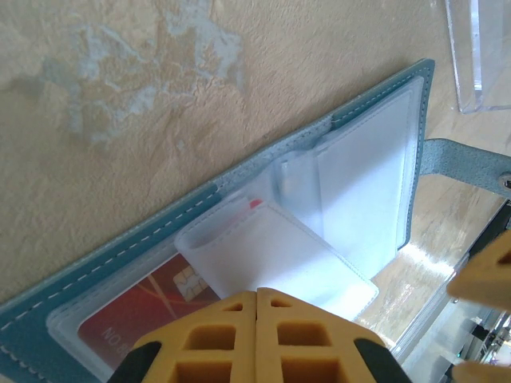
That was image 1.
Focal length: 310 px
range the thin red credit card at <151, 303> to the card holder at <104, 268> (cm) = 1.5
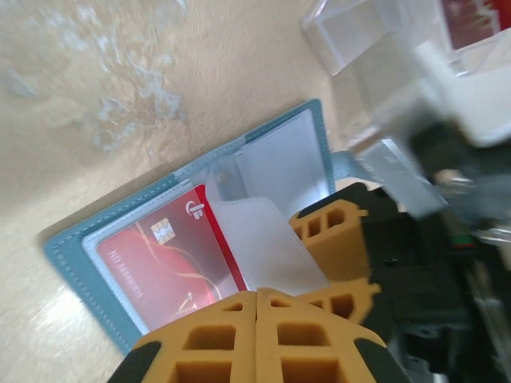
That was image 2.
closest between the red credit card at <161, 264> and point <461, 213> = point <461, 213>
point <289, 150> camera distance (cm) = 17.9
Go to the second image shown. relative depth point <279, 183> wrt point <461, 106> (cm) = 12.2
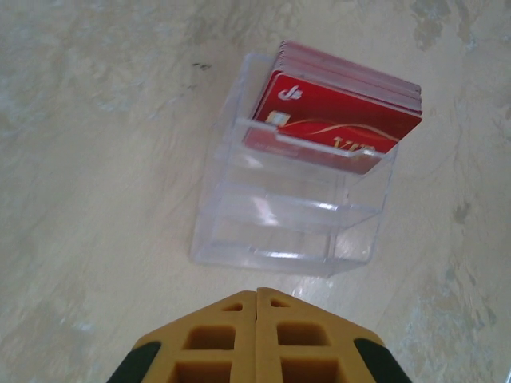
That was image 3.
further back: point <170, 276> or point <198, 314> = point <170, 276>
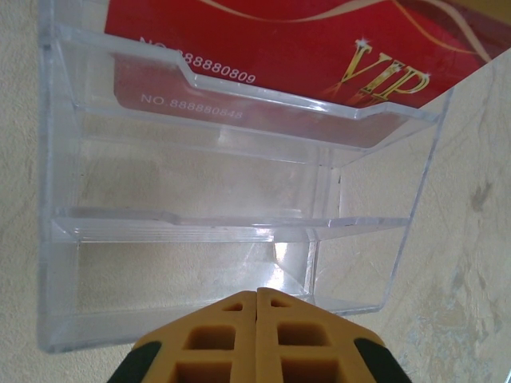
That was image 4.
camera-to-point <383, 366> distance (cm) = 5.5
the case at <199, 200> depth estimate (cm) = 12.5
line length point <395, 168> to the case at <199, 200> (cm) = 10.6
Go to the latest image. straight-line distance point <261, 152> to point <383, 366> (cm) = 9.4
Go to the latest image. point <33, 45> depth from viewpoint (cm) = 9.8
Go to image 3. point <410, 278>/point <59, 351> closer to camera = point <59, 351>
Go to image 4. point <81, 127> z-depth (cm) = 10.4
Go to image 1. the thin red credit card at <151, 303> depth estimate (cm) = 7.8
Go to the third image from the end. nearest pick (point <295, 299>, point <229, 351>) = point <229, 351>
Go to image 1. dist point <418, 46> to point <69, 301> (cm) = 14.4
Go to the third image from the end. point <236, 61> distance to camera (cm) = 15.4
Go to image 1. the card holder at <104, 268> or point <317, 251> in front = card holder at <104, 268>
